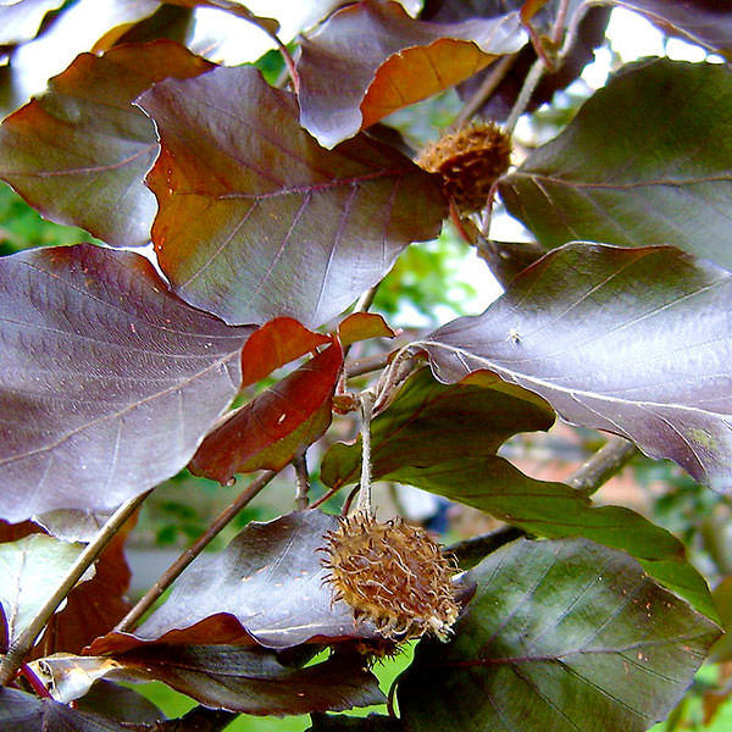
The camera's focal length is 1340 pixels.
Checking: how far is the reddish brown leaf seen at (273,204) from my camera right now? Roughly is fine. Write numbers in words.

twenty-two centimetres

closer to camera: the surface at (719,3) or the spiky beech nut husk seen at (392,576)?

the spiky beech nut husk seen at (392,576)

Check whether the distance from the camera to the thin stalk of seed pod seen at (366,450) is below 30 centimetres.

yes

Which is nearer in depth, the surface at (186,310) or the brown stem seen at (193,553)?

the surface at (186,310)

